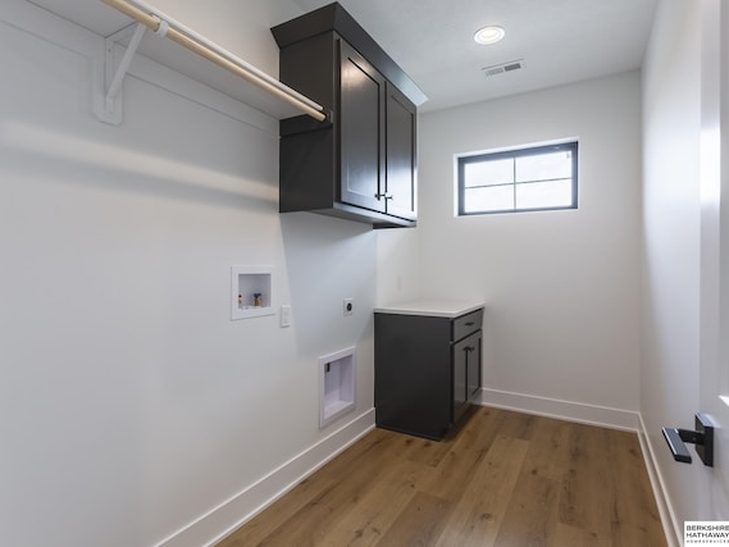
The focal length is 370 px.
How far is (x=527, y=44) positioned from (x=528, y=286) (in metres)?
1.80

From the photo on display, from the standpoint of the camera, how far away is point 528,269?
314 cm

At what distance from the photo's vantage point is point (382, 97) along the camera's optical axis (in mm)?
2199

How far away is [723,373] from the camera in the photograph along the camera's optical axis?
636 millimetres

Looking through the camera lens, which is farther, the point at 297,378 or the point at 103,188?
the point at 297,378

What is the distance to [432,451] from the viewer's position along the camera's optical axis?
98.0 inches

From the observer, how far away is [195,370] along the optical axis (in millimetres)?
1601

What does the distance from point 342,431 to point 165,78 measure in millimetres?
2196

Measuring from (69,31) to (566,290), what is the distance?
328 centimetres

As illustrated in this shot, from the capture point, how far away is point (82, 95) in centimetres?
126

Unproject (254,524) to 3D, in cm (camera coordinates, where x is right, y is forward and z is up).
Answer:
(-52, 179, -120)

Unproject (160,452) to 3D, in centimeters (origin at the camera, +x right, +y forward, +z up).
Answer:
(-80, 148, -70)

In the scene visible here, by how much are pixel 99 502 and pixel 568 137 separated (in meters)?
3.60

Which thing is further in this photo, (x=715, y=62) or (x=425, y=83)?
(x=425, y=83)

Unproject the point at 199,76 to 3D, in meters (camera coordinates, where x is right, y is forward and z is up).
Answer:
(-0.68, 1.55, 0.81)

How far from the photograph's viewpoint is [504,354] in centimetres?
325

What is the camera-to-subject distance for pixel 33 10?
1146 mm

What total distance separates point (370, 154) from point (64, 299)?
152 cm

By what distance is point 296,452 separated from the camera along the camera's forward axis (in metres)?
2.14

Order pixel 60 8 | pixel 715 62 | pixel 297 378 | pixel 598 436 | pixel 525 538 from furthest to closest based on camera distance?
1. pixel 598 436
2. pixel 297 378
3. pixel 525 538
4. pixel 60 8
5. pixel 715 62

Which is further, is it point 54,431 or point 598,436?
point 598,436

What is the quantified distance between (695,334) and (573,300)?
1803 mm

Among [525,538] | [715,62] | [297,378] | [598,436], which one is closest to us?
[715,62]
